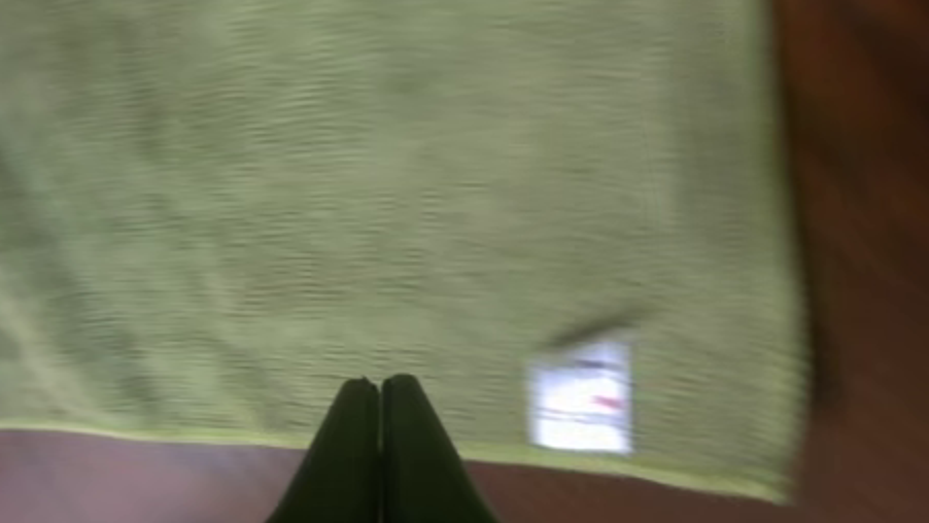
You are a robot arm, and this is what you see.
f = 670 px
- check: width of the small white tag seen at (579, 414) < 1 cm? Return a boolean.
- False
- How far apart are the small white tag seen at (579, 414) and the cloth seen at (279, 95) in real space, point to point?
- ~11.4 cm.
